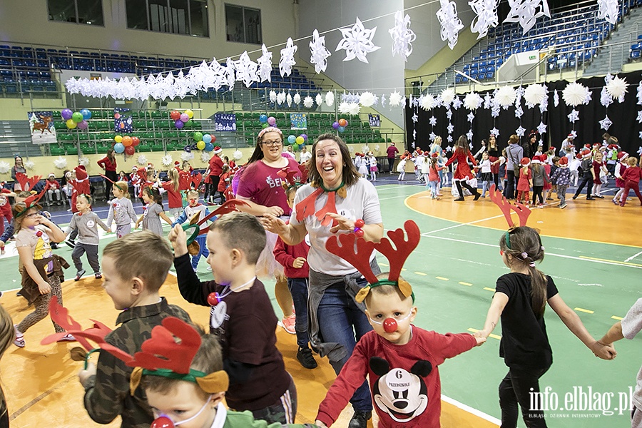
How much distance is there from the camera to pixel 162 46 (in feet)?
75.0

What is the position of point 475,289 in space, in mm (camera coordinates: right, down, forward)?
(1874, 913, 5406)

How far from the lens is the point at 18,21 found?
1912cm

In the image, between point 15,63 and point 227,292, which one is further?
point 15,63

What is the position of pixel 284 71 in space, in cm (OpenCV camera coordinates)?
(-92, -355, 1112)

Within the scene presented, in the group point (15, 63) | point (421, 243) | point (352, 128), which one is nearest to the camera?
point (421, 243)

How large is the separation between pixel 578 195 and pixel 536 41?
415 inches

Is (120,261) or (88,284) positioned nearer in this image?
(120,261)

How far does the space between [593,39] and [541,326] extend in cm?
2002

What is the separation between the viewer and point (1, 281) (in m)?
6.64

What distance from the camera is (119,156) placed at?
16.9 meters

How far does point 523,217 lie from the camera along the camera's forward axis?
8.98ft

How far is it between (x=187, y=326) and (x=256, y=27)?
1083 inches

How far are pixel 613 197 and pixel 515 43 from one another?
11873 mm

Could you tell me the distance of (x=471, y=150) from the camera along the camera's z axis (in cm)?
2195

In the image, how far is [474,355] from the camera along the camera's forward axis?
379 cm

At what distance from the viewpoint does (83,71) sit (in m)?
17.9

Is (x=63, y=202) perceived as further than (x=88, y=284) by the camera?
Yes

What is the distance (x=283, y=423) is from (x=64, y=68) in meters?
21.2

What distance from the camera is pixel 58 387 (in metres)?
3.56

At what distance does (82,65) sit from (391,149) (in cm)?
1479

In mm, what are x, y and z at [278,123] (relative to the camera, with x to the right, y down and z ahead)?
(-1991, -4232, 20891)

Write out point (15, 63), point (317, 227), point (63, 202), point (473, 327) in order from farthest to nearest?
point (15, 63) → point (63, 202) → point (473, 327) → point (317, 227)
